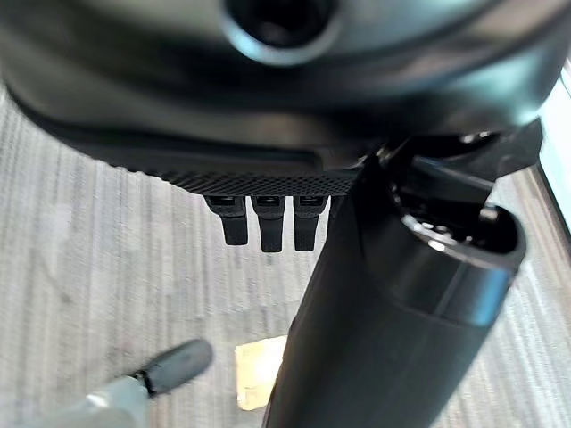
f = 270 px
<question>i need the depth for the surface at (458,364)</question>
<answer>0.07 metres.</answer>
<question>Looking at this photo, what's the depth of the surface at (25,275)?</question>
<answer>0.51 metres.</answer>
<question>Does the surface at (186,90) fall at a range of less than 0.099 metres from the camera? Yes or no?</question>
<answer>Yes.</answer>
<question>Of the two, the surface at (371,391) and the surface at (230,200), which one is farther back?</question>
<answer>The surface at (230,200).</answer>
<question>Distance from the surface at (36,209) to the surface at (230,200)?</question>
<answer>0.64 metres.</answer>
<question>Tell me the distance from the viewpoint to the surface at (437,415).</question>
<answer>0.08 metres.</answer>
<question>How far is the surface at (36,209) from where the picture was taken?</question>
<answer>0.54 metres.</answer>
